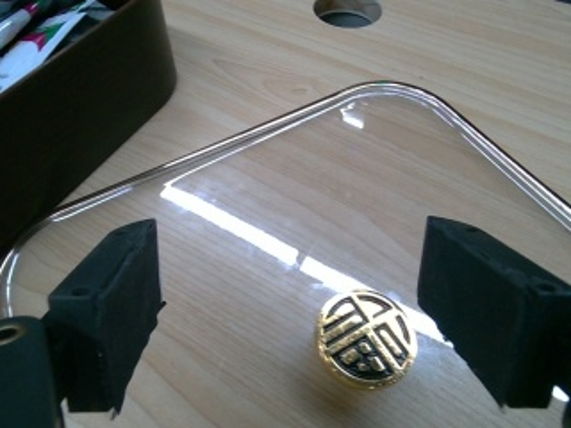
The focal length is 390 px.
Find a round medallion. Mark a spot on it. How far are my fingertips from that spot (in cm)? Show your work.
Where the fingertips would meet: at (286, 236), depth ~ 11.2 cm
Round medallion: at (366, 334), depth ~ 15.2 cm
Forward = object depth - fingertip depth = 15.2 - 11.2 = 4.0 cm
Right of the fingertips ~ 3.5 cm
Down from the fingertips ~ 4.1 cm
Straight-line distance = sqrt(forward**2 + right**2 + down**2) = sqrt(4.0**2 + 3.5**2 + 4.1**2) = 6.7 cm
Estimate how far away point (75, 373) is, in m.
0.067
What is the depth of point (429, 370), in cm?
15.0
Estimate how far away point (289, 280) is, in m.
0.171
